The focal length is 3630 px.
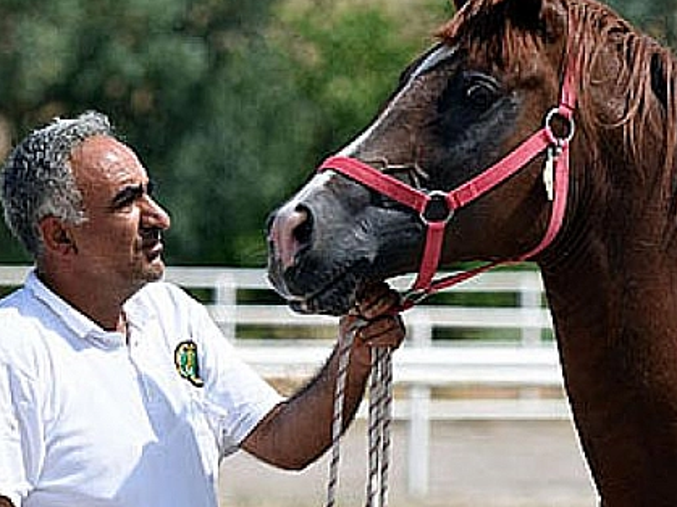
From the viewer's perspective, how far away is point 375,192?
21.2 feet

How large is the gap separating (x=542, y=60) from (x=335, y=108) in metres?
44.5

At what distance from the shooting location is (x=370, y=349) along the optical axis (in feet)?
23.7

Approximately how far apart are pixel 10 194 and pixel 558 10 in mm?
1188

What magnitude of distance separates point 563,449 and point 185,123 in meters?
19.0

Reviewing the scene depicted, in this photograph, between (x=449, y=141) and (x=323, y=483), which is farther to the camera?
(x=323, y=483)

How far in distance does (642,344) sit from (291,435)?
1168mm

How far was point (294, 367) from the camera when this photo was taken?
44.3 feet

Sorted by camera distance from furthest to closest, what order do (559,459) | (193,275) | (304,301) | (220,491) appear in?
(193,275) → (559,459) → (220,491) → (304,301)

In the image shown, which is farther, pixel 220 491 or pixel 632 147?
pixel 220 491

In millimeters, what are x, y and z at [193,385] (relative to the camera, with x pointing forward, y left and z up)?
(7372, 296, -268)

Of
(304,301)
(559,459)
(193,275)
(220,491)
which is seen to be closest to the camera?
(304,301)

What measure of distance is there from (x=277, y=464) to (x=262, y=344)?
2073 centimetres

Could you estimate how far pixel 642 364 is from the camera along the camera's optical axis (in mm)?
6615

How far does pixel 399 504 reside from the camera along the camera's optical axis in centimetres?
1850

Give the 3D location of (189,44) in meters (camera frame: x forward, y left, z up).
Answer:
(46.26, 1.90, 2.67)

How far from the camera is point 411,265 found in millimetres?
6633

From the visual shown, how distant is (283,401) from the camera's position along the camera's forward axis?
303 inches

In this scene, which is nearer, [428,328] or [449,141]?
[449,141]

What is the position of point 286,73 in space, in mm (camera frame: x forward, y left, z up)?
(48579, 693, 2415)

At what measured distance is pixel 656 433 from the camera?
662cm

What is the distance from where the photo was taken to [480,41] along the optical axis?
656cm

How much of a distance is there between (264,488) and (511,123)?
1444 centimetres
